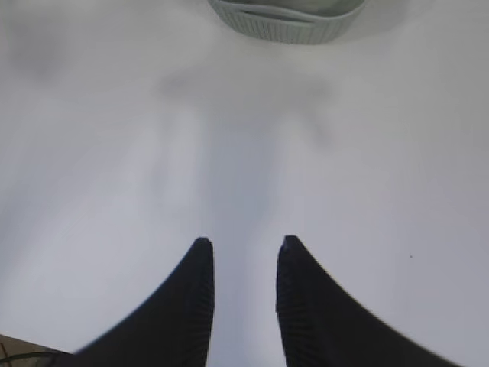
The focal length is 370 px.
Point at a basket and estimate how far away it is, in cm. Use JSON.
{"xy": [286, 23], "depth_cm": 31.9}
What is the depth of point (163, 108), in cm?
40.3
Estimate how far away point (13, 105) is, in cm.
42.0
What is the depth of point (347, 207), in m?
0.378
